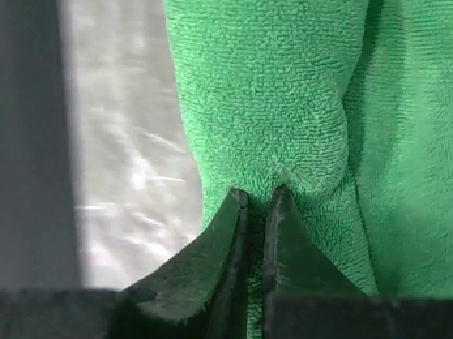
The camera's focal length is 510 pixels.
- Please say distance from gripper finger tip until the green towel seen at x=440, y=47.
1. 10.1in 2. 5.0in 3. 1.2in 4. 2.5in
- 4
